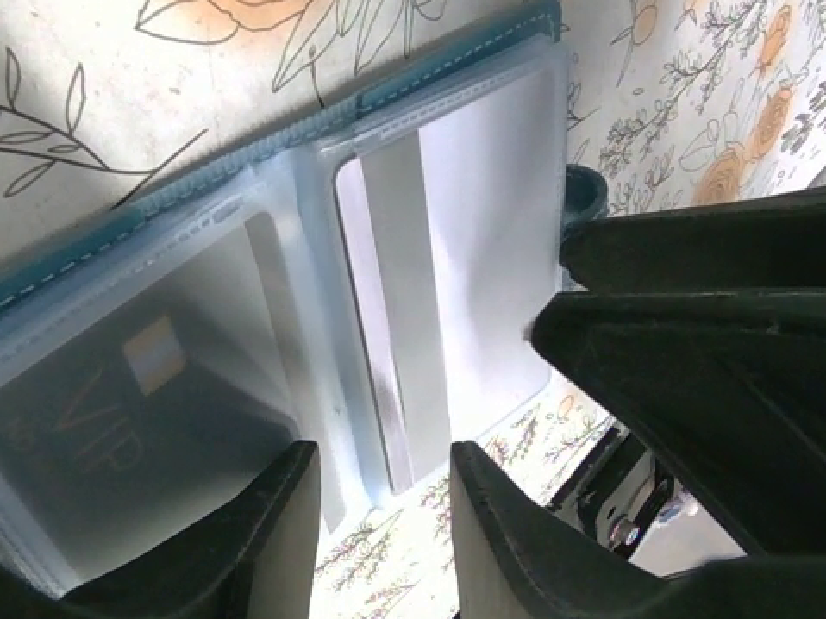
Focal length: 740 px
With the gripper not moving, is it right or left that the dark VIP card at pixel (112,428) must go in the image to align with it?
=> right
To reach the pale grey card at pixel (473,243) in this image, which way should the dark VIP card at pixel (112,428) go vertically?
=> up
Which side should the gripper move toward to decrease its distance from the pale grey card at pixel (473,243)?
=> right
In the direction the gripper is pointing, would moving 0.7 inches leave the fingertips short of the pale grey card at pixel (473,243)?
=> yes
